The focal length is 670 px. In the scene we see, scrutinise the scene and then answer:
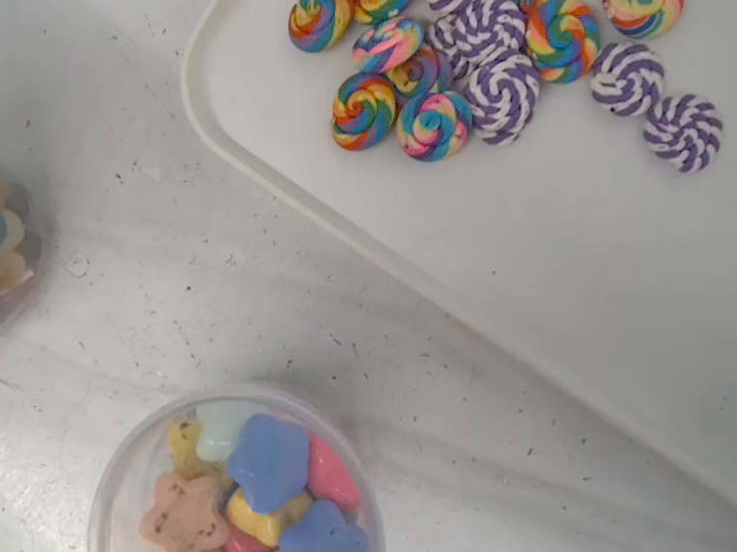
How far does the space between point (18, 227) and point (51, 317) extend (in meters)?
0.042

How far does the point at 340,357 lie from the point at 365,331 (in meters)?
0.013

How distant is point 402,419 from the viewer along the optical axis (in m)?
0.262

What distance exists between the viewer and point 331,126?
272 mm

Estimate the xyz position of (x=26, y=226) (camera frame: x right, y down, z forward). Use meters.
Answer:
(-0.131, -0.018, 0.239)

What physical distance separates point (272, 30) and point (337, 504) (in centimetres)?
18.2

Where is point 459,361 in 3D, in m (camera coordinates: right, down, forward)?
(0.032, 0.031, 0.266)

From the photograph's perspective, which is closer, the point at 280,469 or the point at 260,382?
the point at 280,469

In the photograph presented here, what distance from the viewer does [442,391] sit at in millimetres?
264

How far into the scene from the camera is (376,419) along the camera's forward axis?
261 millimetres

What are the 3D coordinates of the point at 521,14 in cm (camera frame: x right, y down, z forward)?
(5.2, -8.9, 27.0)

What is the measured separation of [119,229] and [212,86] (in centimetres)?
6.6

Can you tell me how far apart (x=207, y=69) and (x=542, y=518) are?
0.678 ft

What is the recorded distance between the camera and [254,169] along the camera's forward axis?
0.871ft

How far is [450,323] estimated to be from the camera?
10.51 inches

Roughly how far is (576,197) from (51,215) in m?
0.207

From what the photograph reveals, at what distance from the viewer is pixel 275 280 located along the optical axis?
0.266m

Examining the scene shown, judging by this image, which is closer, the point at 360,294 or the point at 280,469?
the point at 280,469

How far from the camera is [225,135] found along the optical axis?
26.8cm

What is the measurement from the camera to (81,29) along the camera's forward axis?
0.274 meters
